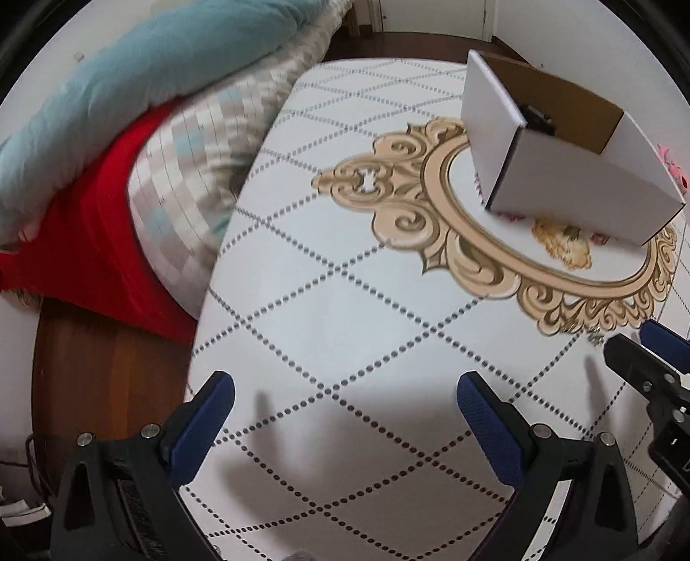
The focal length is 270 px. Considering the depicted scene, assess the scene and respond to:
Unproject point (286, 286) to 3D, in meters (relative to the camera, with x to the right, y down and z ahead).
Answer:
(-0.034, 0.003, 0.156)

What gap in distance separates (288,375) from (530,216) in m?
0.184

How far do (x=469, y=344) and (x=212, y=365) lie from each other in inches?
5.72

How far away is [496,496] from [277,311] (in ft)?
0.539

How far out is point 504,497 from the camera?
0.091 metres

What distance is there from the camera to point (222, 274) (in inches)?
6.51

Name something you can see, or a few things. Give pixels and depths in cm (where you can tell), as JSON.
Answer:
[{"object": "box", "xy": [564, 170]}, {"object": "teal quilt", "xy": [121, 91]}, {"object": "checkered pillow", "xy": [187, 179], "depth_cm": 20.1}, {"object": "red blanket", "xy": [90, 241]}]

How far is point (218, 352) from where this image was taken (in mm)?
145

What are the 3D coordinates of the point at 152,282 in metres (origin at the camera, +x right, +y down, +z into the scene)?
(-0.198, -0.001, 0.230)

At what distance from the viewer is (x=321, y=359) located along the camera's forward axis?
137 millimetres

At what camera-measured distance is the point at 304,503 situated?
10.6 cm

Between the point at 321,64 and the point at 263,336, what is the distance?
351 millimetres

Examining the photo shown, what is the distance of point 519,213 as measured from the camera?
15.2 cm

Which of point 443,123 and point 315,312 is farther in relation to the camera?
point 443,123

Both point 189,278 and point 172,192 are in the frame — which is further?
point 189,278

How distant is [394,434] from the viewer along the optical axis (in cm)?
11.7

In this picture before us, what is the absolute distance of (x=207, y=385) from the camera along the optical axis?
9.3cm
